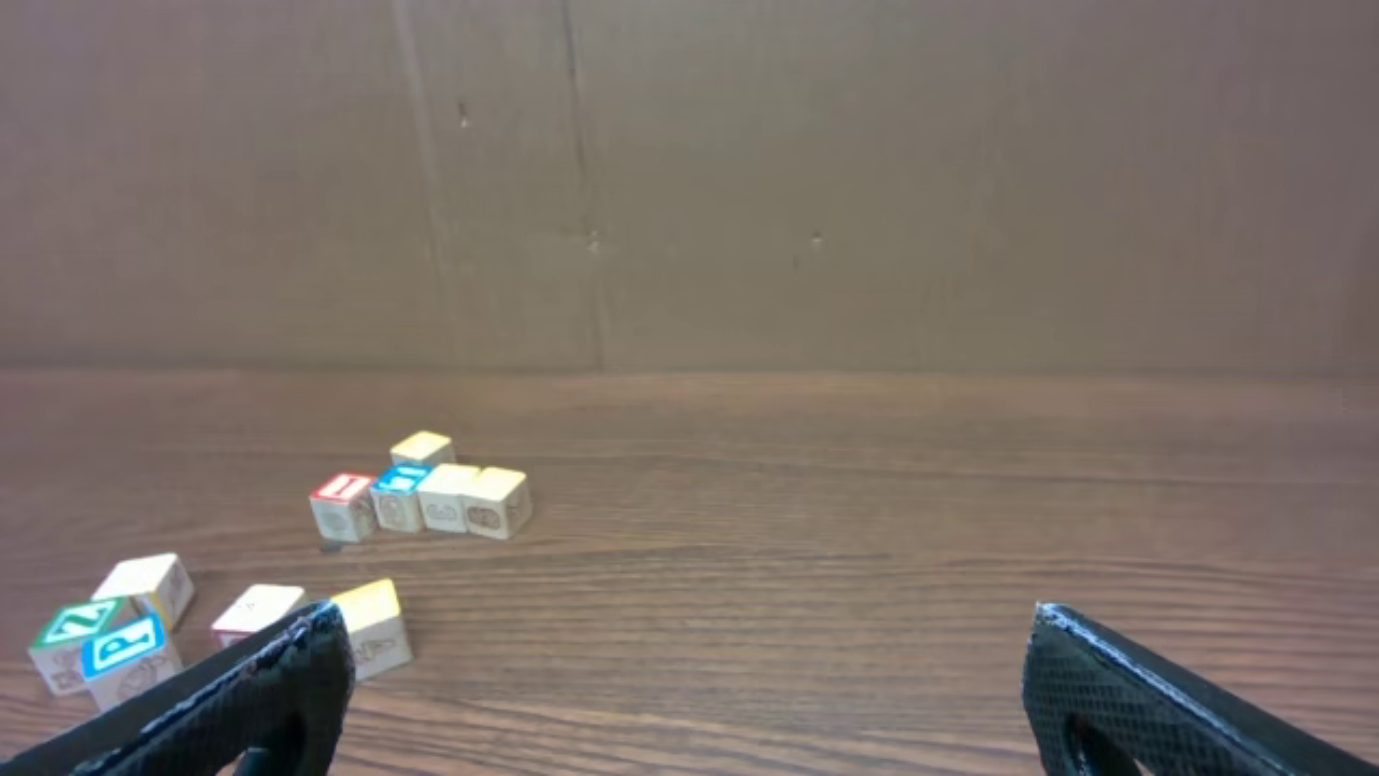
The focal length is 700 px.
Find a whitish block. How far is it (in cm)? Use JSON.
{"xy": [371, 606], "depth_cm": 33.6}
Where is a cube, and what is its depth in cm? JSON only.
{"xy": [93, 617], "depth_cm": 34.0}
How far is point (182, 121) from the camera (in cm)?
62.2
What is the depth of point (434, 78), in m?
0.571
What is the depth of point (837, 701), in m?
0.310
